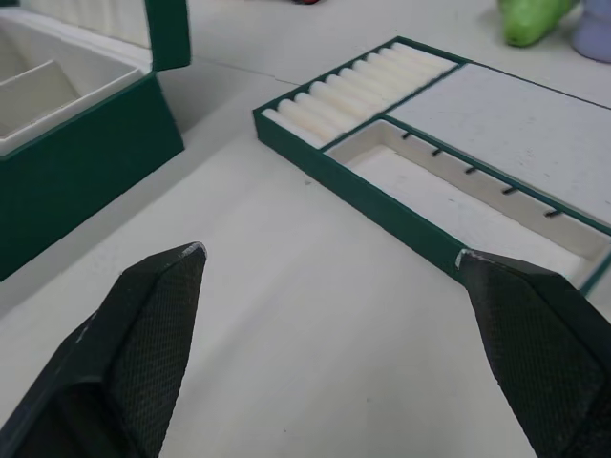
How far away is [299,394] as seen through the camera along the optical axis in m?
0.147

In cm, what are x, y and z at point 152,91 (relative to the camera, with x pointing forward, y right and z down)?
(22.1, -9.1, -8.2)

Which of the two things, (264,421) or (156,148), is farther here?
(156,148)

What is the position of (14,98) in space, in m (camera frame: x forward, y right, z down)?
(0.281, -0.220, -0.098)

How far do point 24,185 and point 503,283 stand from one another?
21.8 cm

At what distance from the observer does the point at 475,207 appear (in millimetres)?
202

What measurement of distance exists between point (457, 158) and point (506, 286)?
0.455 ft

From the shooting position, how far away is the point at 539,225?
7.28 inches

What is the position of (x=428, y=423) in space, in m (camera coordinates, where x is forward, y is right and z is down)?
(0.119, 0.039, 0.062)

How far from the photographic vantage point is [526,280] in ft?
0.241

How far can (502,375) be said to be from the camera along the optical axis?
3.20 inches

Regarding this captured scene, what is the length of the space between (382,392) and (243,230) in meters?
0.110

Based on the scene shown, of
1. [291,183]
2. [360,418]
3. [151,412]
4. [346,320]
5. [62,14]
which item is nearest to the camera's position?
[151,412]

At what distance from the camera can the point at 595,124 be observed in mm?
212

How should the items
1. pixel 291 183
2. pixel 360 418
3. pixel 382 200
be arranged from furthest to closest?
pixel 291 183, pixel 382 200, pixel 360 418

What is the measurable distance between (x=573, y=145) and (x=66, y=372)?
0.242 meters

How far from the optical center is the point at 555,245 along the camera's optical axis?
0.596 ft

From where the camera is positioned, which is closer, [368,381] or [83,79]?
[368,381]

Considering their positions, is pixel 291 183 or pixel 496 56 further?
pixel 496 56

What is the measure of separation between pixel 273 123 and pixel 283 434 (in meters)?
0.172

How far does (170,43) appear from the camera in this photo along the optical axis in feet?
0.714

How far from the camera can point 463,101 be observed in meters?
0.235

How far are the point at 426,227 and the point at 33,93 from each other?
0.310 metres
